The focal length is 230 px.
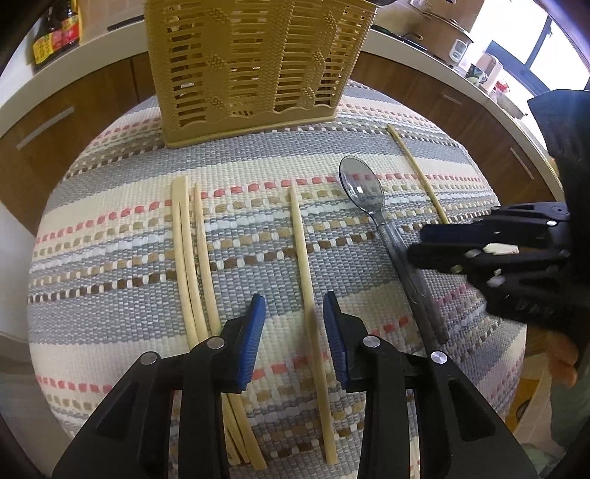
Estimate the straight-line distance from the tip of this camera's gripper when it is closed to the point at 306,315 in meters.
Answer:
0.01

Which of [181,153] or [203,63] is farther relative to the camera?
[181,153]

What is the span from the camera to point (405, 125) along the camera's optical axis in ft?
0.85

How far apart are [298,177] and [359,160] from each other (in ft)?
0.22

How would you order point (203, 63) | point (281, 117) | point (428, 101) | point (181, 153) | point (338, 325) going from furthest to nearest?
point (428, 101), point (281, 117), point (181, 153), point (203, 63), point (338, 325)

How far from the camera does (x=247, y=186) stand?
6.47 inches

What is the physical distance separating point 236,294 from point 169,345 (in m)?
0.05

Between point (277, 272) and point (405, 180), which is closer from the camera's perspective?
point (277, 272)

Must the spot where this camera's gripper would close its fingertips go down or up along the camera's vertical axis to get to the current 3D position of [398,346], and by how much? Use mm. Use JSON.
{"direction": "down", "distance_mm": 35}

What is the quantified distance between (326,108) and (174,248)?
198 millimetres

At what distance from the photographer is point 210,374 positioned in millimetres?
61

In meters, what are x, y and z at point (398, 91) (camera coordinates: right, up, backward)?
(0.252, 0.375, -0.419)

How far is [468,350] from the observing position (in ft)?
0.46

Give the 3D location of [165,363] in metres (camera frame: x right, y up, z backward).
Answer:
(-0.049, -0.045, -0.067)

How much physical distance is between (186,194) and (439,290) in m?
0.21

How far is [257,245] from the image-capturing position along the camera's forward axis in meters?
0.15

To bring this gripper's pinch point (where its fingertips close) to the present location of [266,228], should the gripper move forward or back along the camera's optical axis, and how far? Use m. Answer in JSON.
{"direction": "forward", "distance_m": 0.022}

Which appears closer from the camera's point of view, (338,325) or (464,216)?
(338,325)

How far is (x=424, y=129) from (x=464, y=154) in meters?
0.09

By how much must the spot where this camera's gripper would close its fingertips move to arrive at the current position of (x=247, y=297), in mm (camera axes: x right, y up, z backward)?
(-28, 3, 0)

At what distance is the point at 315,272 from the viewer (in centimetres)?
14.6

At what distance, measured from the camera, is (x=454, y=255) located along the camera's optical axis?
111 millimetres

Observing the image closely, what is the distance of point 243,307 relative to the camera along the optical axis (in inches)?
5.03

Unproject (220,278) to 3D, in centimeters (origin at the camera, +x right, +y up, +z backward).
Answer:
(-4.6, -2.0, -13.3)

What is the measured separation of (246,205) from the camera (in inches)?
6.20

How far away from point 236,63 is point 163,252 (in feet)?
0.48

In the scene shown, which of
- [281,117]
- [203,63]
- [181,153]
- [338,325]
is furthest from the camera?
[281,117]
